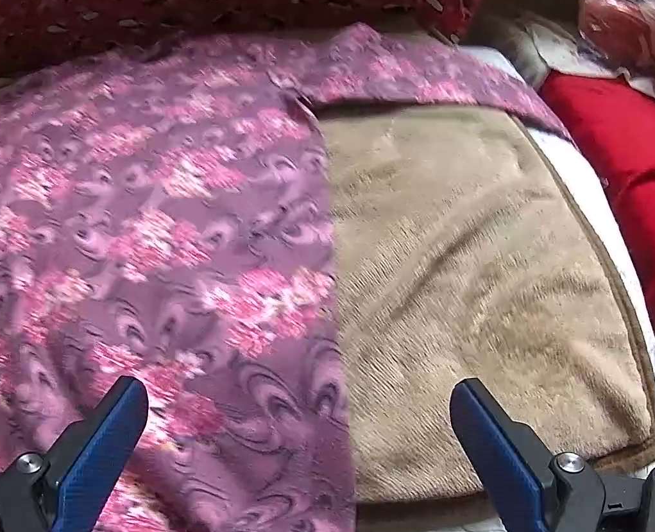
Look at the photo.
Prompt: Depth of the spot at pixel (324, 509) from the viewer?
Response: 16.0 centimetres

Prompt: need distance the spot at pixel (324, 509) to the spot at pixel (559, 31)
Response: 88.1 centimetres

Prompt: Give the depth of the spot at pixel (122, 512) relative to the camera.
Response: 15.0 centimetres

